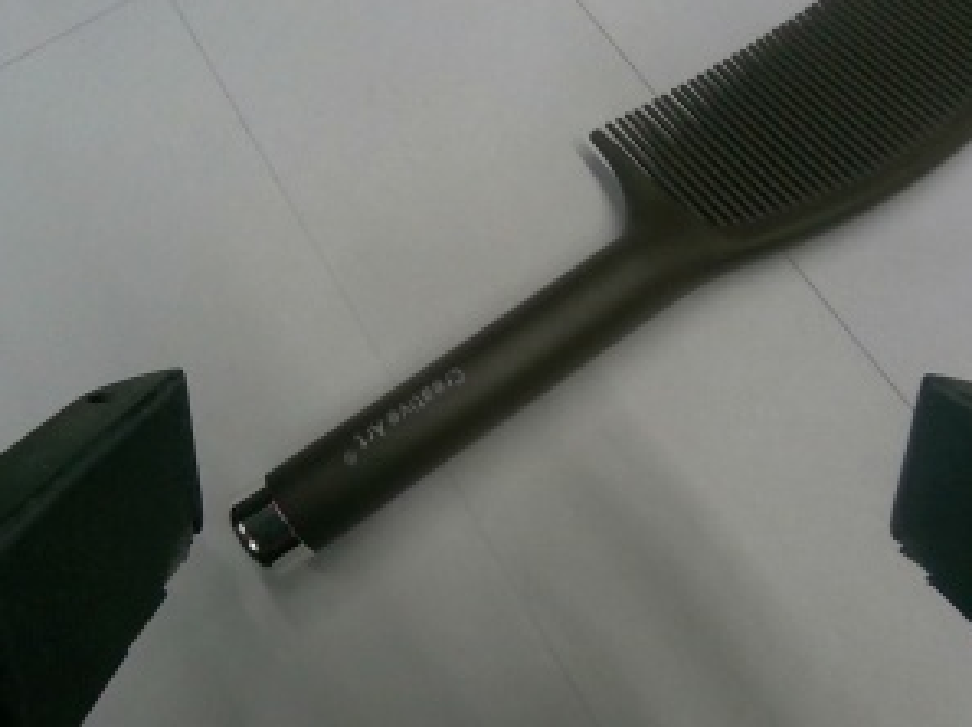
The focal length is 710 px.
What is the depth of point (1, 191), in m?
0.186
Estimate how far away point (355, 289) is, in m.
0.170
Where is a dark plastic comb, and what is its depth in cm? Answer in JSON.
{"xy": [806, 126], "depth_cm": 16.5}
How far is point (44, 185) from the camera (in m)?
0.186
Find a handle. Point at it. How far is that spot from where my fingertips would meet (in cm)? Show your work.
Where the fingertips would meet: at (533, 401), depth ≈ 11.2 cm
Handle: at (358, 466), depth ≈ 13.9 cm
Forward = object depth - fingertip depth = 13.9 - 11.2 = 2.7 cm
Right of the fingertips ≈ -3.2 cm
Down from the fingertips ≈ 1.4 cm
Total distance = √(forward² + right² + down²) = √(2.7² + (-3.2)² + 1.4²) = 4.4 cm
